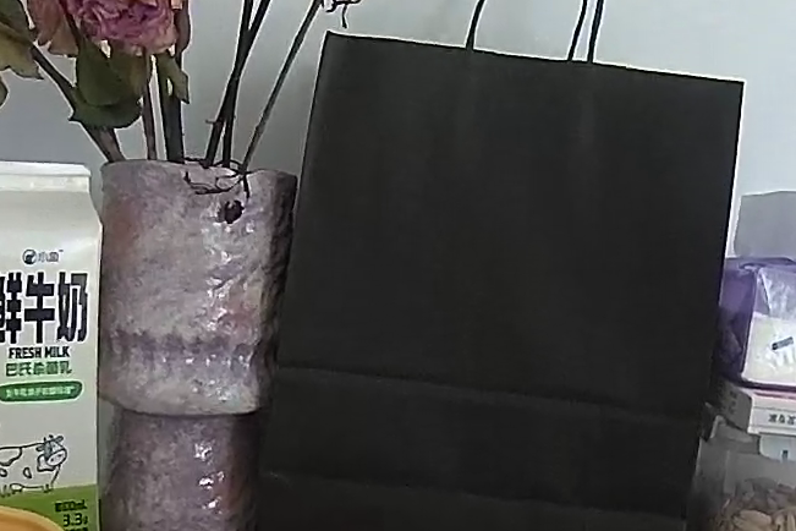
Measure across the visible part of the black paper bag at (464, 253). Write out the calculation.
True size ≈ 24.8 cm
Edge pixels: (295, 230), (718, 288)
Size in the image = √((718 - 295)² + (288 - 230)²) = 427 px
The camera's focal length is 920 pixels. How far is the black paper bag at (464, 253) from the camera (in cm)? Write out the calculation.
Depth = focal length × true size / size in the image = 920 × 24.8 / 427 = 53.4 cm
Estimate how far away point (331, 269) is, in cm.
52.2
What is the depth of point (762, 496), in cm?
54.3
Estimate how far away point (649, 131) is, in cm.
51.0
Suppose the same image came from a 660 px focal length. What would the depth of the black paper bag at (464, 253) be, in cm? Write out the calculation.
Depth = focal length × true size / size in the image = 660 × 24.8 / 427 = 38.3 cm
